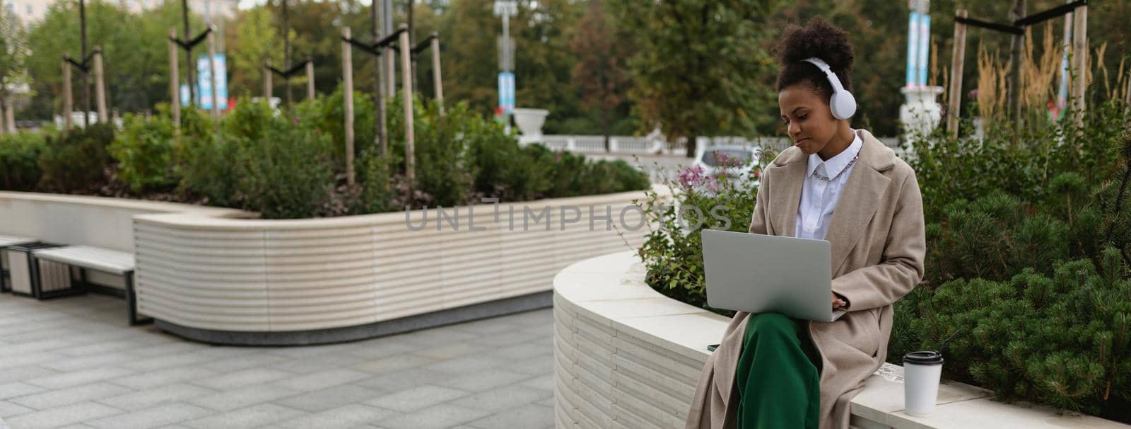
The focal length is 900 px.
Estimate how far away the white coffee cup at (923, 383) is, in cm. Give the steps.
Edges: (922, 350), (922, 416)
Physical size ≈ 17.9 cm
Size in pixels = 416 - 350 = 66 px
Distance from the camera = focal length · physical size / size in pixels = 900 · 17.9 / 66 = 244.1 cm
